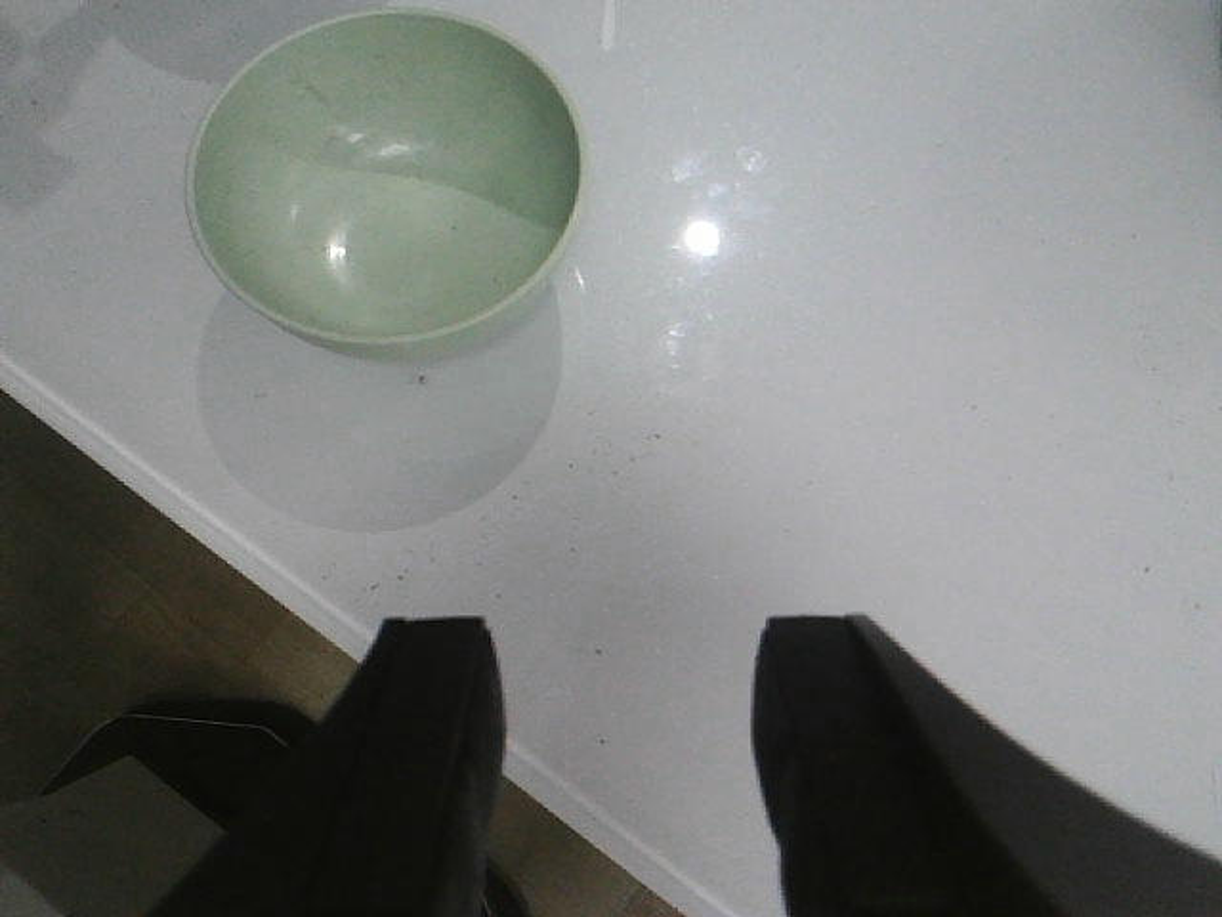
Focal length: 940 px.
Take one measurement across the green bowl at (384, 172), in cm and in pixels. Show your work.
Physical span ≈ 12.9 cm
Edges: (188, 176), (579, 176)
Apparent span = 579 − 188 = 391 px
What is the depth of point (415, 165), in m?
0.372
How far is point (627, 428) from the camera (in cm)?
35.5
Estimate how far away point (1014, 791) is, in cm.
7.8
